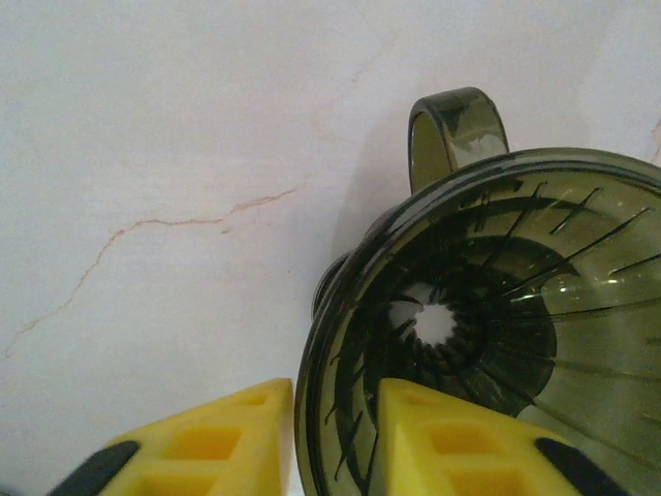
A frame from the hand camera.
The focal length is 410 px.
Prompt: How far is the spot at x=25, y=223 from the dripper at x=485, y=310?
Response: Looks like 17.3 centimeters.

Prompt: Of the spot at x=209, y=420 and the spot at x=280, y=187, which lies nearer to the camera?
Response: Going with the spot at x=209, y=420.

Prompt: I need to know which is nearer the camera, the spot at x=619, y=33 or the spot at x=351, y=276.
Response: Should be the spot at x=351, y=276.

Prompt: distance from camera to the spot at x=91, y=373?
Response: Approximately 15.4 centimeters.

